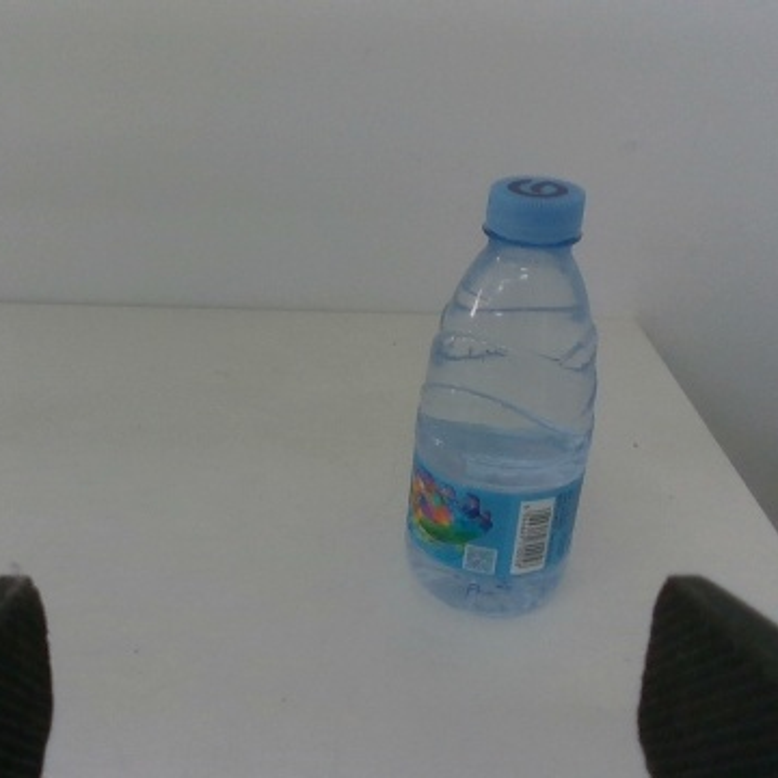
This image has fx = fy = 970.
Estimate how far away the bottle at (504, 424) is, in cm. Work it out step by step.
Physical size: about 16.1 cm
Opposite edges: (481, 611), (535, 177)
Apparent size = sqrt((535 - 481)^2 + (611 - 177)^2) = 437 px
Distance = focal length * physical size / apparent size = 970 * 16.1 / 437 = 35.7 cm
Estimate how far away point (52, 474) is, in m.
0.463
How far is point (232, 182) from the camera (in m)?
0.606
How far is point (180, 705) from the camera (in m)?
0.335
